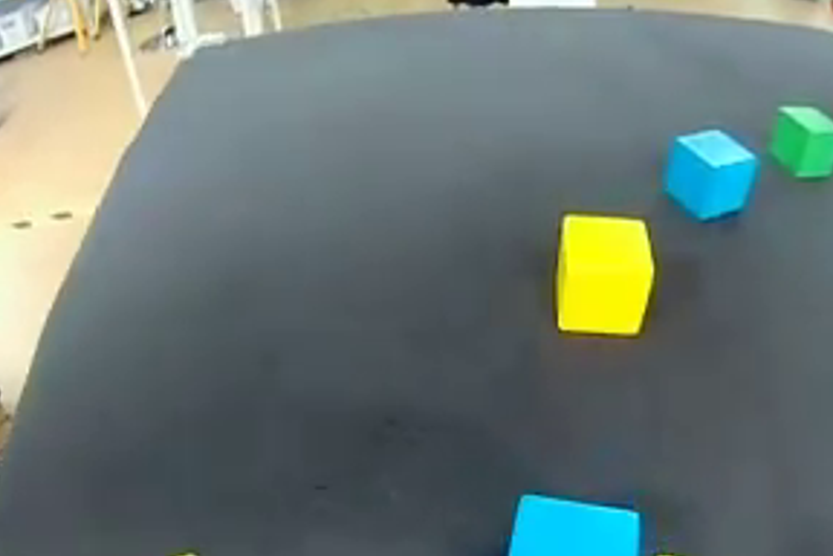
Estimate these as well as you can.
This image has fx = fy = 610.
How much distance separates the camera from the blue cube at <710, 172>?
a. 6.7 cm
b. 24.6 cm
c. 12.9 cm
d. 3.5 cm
b.
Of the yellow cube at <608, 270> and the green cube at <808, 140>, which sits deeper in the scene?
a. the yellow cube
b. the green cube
b.
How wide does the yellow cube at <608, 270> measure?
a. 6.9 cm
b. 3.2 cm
b.
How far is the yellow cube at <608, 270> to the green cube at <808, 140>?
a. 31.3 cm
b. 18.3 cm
b.
